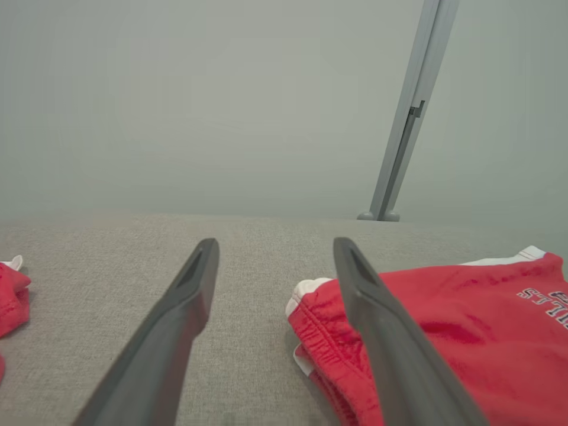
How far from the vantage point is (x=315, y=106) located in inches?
23.73

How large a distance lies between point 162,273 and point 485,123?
2.400ft

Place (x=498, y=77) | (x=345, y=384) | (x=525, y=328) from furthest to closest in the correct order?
(x=498, y=77)
(x=525, y=328)
(x=345, y=384)

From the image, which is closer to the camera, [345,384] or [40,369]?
[345,384]

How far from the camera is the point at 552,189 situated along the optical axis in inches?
29.02

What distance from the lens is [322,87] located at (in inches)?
23.10

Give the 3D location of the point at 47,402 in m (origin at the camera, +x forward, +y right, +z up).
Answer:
(0.156, -0.136, -0.109)

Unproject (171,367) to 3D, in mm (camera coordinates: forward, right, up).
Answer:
(63, -25, -35)

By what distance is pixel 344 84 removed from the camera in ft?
1.926

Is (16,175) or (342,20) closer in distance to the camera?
(342,20)

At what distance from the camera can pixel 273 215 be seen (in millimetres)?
711

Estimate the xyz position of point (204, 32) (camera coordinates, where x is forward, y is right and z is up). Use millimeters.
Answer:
(525, -141, 323)

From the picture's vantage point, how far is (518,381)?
153 millimetres

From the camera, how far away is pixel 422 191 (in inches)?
28.63

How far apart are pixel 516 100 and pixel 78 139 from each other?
0.932 m

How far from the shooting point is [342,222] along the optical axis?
396 millimetres

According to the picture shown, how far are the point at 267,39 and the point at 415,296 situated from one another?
20.38 inches

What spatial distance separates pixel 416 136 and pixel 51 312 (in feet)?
2.291

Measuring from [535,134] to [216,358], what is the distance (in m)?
0.842

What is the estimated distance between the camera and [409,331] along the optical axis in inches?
2.60

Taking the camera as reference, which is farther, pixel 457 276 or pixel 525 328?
pixel 457 276

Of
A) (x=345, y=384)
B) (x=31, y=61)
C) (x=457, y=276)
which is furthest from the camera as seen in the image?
(x=31, y=61)

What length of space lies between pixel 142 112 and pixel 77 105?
12.3cm
